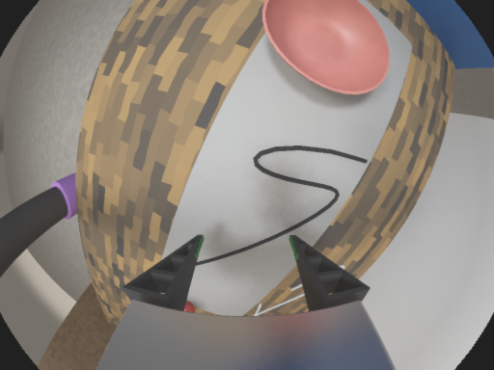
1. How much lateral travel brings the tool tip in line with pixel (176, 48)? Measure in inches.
left: 3.5 inches
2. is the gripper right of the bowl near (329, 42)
nope
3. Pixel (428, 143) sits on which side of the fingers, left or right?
right
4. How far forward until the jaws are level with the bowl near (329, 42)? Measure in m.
about 0.070 meters
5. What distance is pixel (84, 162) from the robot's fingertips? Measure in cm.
about 30.6 centimeters
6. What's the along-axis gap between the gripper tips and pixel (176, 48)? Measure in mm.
about 77 millimeters
